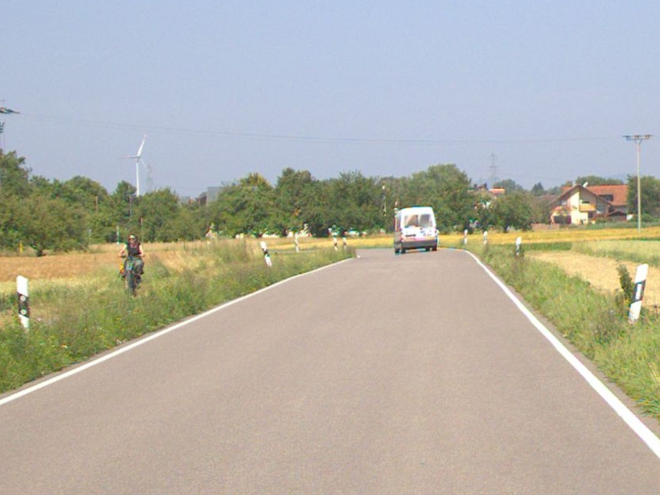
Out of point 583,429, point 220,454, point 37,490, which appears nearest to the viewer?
point 37,490

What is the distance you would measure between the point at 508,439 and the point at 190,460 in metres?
2.41

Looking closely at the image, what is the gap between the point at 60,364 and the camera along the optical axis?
98.4 ft

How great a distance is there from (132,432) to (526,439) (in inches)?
128

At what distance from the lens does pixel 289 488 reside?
15.7 meters

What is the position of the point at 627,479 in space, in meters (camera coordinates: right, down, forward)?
(1.76, 1.36, 16.23)

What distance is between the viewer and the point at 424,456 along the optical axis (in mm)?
17947

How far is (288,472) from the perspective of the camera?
54.5ft

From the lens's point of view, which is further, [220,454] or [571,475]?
[220,454]

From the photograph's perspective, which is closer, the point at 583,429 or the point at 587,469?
the point at 587,469

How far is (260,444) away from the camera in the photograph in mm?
18902

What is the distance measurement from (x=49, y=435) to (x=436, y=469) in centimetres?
509

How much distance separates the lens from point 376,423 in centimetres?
2059

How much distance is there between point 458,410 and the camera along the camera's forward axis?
22.2 meters

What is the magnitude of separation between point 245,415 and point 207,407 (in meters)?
1.40

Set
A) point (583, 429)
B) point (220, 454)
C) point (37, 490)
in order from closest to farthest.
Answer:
1. point (37, 490)
2. point (220, 454)
3. point (583, 429)

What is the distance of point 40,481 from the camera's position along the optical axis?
17077 millimetres

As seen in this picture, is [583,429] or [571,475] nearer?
[571,475]

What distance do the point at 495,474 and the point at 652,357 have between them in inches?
385

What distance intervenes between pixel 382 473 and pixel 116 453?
2.88 m

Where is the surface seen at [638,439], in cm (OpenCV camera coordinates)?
(216, 133, 1924)

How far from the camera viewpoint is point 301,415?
70.8 feet

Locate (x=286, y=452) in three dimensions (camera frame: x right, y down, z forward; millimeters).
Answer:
(-287, 1343, 18211)
